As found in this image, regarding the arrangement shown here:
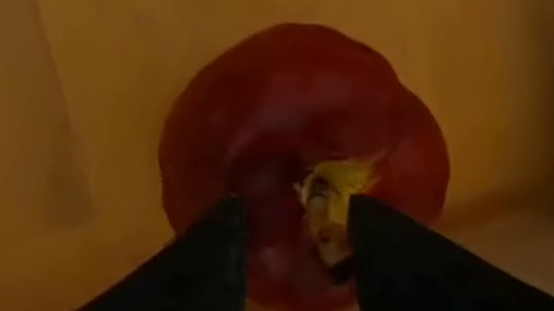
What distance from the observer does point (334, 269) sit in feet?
0.383

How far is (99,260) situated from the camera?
185 millimetres

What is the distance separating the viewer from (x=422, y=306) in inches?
2.89

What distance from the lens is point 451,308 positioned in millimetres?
65

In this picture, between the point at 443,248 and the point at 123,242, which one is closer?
the point at 443,248

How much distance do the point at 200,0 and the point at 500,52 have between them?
126mm

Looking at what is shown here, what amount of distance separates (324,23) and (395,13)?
3.2 cm

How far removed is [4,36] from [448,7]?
6.79 inches

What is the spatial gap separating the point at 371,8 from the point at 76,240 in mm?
143

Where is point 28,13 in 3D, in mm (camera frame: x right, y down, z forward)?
(-83, -47, 167)

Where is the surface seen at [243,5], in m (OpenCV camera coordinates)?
(-0.012, -0.056, 0.192)

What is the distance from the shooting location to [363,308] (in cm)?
10.0

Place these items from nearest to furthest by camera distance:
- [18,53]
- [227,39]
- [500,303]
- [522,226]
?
1. [500,303]
2. [18,53]
3. [227,39]
4. [522,226]

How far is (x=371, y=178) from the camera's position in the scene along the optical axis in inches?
4.89

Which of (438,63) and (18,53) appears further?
(438,63)

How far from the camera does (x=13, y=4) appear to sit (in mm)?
165

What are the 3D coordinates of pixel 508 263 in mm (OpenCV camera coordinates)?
(85, 40, 199)

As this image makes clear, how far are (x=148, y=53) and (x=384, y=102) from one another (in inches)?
3.63

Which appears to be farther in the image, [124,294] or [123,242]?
[123,242]

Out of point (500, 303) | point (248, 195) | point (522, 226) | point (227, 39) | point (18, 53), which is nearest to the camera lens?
point (500, 303)

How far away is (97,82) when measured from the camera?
17.8 cm

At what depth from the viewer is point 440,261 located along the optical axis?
0.075m

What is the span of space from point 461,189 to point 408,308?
0.165m
